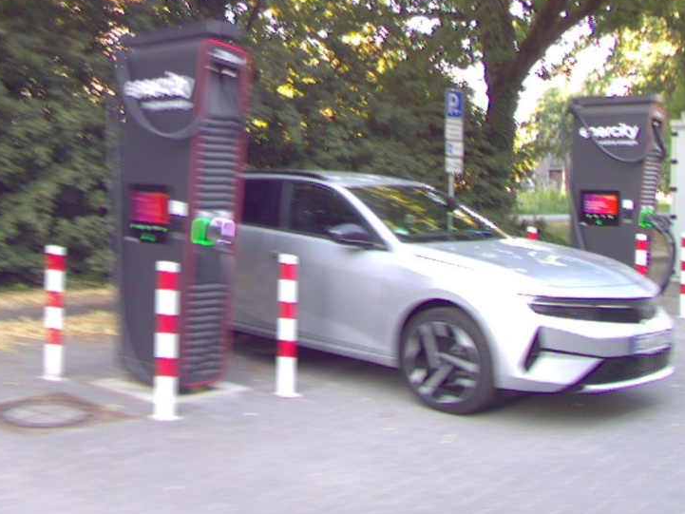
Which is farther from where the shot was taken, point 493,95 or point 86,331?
point 493,95

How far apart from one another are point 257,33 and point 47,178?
678 centimetres

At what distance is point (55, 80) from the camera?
9878 mm

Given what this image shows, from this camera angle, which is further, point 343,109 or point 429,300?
point 343,109

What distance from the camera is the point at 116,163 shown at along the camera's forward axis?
637 cm

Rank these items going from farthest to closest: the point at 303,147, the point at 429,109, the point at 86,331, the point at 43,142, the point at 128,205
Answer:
the point at 429,109 → the point at 303,147 → the point at 43,142 → the point at 86,331 → the point at 128,205

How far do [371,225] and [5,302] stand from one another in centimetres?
386

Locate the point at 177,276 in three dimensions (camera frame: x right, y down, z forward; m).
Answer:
(-1.04, 0.12, 5.89)

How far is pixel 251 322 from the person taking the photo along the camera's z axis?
7375mm

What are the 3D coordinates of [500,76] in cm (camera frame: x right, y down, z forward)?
(274, -312, 1769)

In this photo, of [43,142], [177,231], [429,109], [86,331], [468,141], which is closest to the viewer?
[177,231]

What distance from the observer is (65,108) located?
31.4 feet

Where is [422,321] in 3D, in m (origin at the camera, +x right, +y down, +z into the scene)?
(0.48, 0.39, 6.38)

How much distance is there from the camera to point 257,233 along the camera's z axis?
24.0ft

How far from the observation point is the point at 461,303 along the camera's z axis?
635 centimetres

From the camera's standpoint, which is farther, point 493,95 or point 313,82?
point 493,95

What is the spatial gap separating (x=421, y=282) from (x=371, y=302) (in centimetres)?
41

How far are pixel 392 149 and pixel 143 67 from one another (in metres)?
8.41

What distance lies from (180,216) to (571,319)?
2424mm

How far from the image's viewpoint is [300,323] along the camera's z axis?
7.05 meters

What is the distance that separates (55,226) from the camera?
983 centimetres

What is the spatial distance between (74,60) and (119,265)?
437 cm

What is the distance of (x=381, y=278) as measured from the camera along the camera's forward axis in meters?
6.78
